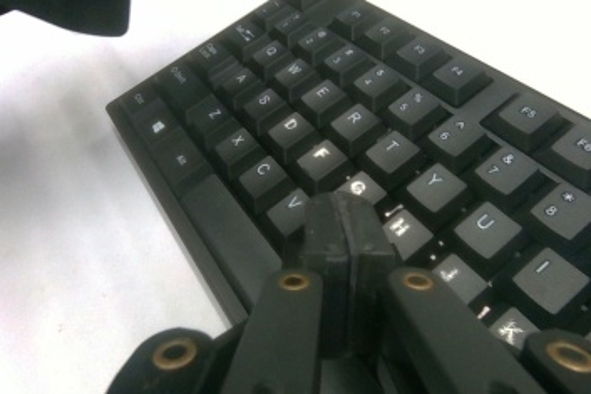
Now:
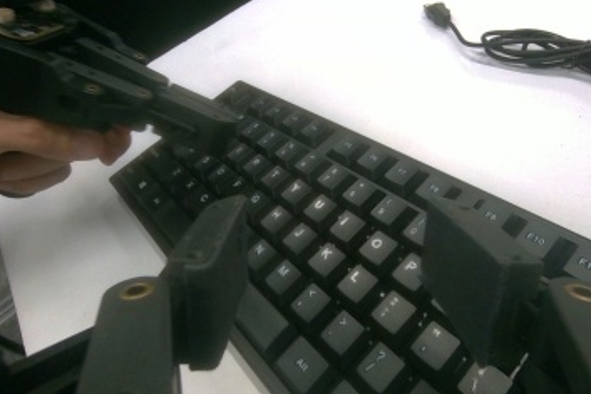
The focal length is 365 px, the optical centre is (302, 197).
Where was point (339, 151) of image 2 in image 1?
[511, 123]
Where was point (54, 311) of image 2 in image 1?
[14, 310]
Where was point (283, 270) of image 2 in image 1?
hidden
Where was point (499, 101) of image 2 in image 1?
out of view
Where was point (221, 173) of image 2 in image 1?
[292, 128]
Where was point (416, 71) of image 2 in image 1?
out of view
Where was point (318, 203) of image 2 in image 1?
[483, 220]
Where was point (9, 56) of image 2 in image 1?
out of view
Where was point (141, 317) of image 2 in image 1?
on the gripper
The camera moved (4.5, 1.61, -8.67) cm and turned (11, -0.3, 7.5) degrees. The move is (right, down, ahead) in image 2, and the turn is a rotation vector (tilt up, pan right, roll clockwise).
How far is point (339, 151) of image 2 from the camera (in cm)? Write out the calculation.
Match in image 1: (511, 123)
Lens distortion: small
Without the rotation = (511, 123) rotated by (-11, 0.3, -7.5) degrees = (501, 168)
Shift in x = 501 − 339 = 162 px
Pixels from centre = 501 − 302 = 199 px
Depth = (focal length × move right − pixels from centre × move ahead) ÷ shift = (365 × 4.5 − 199 × (-8.67)) ÷ 162 = (1642.5 − (-1725.33)) ÷ 162 = 3367.83 ÷ 162 = 20.8 cm
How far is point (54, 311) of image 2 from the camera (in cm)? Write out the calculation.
Match in image 1: (14, 310)
Lens distortion: small
Without the rotation = (14, 310) rotated by (-11, 0.3, -7.5) degrees = (14, 433)
Shift in y = 433 − 311 = 122 px
Pixels from centre = 433 − 197 = 236 px
Depth = (focal length × move down − pixels from centre × move ahead) ÷ shift = (365 × 1.61 − 236 × (-8.67)) ÷ 122 = (587.65 − (-2046.12)) ÷ 122 = 2633.77 ÷ 122 = 21.6 cm
